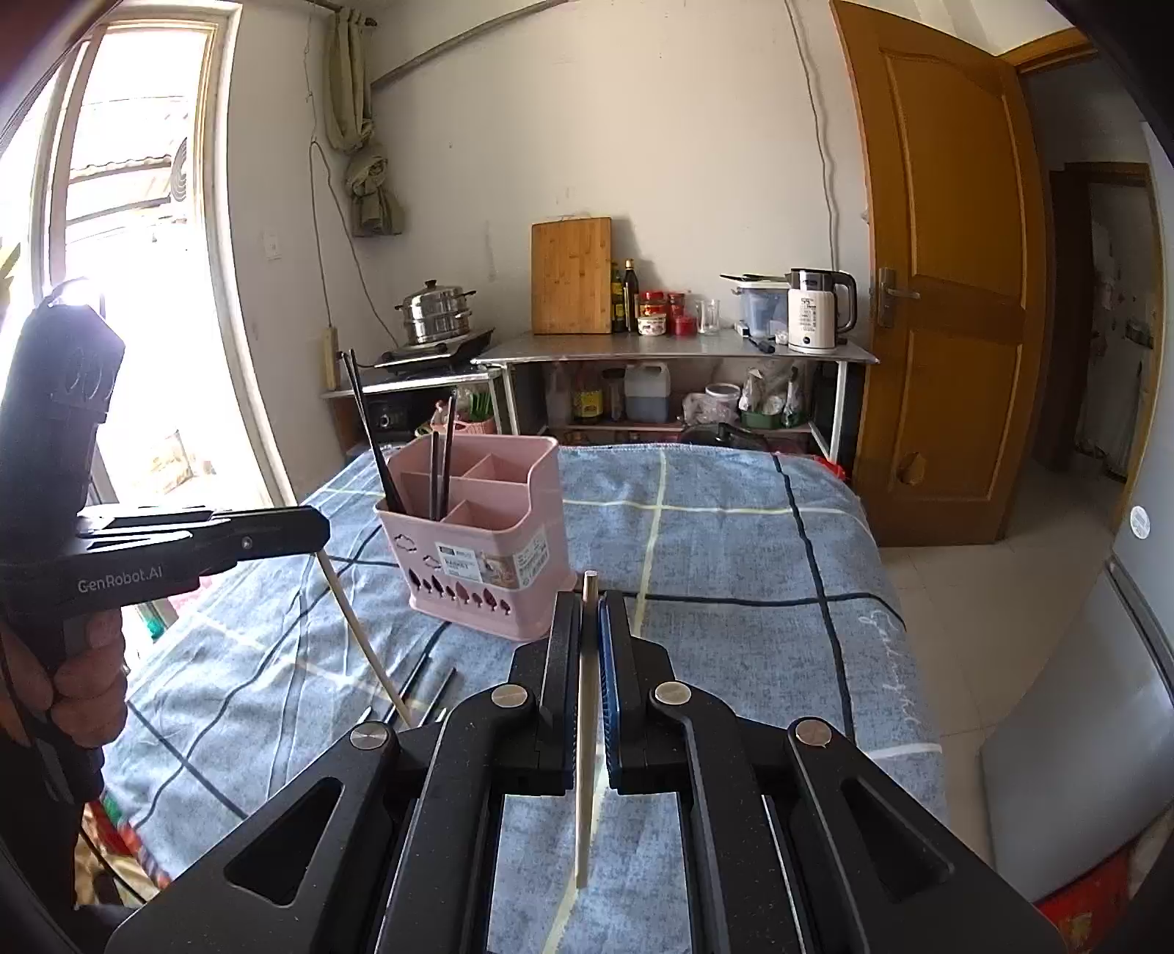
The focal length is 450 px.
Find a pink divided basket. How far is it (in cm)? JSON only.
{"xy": [491, 568], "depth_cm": 32.6}
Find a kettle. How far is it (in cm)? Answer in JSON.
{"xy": [813, 310], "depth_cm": 101.6}
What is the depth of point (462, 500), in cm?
36.4
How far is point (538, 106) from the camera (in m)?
1.22
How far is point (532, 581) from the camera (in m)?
0.34
